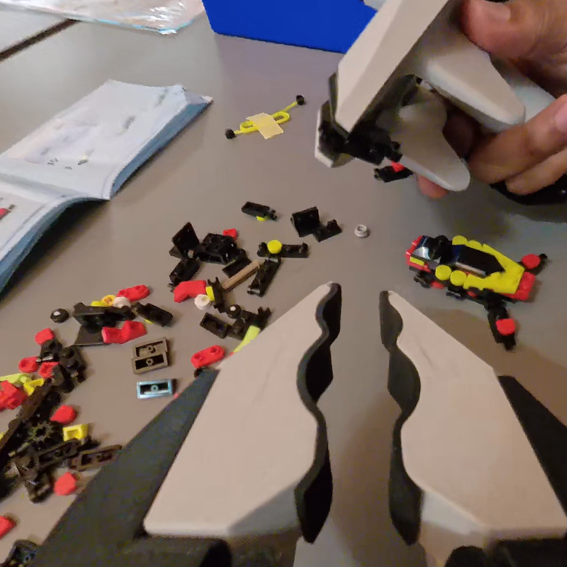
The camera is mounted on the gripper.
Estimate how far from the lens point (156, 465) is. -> 7.6 centimetres
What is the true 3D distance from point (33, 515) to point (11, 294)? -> 13.0 centimetres
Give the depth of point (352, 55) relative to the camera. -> 13.4 centimetres
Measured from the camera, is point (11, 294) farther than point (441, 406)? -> Yes
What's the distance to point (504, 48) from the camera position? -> 15.5 centimetres
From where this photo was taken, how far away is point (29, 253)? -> 28.9 centimetres
